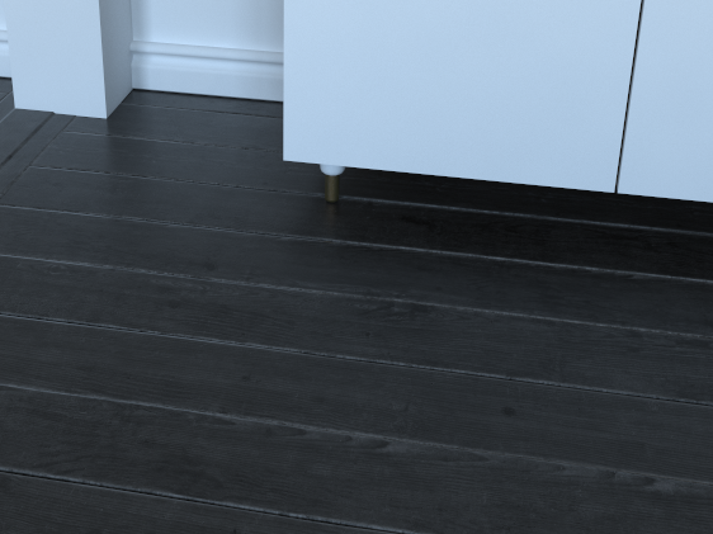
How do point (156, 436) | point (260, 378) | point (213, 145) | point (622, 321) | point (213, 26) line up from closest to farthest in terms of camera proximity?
point (156, 436)
point (260, 378)
point (622, 321)
point (213, 145)
point (213, 26)

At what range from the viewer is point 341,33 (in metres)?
1.92

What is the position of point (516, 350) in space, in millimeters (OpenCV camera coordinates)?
(249, 127, 1795)

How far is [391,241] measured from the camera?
2.07 m

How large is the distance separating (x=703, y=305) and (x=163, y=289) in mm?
907

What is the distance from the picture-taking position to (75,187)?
221cm

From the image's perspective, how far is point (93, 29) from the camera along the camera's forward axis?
238 cm

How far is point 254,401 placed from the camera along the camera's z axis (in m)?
1.66

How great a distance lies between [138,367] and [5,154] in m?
0.81

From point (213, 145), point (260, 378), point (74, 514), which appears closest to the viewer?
point (74, 514)

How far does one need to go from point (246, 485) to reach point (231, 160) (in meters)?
0.97

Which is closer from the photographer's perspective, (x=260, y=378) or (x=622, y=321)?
(x=260, y=378)

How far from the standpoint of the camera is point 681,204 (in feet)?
7.30

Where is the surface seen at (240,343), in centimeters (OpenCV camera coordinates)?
(-18, 12, 179)

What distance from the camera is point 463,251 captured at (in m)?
2.05

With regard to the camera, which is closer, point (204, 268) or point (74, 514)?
point (74, 514)

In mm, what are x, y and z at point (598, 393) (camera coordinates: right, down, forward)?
(355, 183, 1714)

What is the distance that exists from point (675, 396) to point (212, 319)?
0.72 m

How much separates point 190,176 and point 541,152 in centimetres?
72

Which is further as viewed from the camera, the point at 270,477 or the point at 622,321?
the point at 622,321

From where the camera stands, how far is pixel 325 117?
201 centimetres

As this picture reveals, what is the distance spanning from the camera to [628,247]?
2079 millimetres

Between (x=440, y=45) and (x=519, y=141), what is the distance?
0.74ft
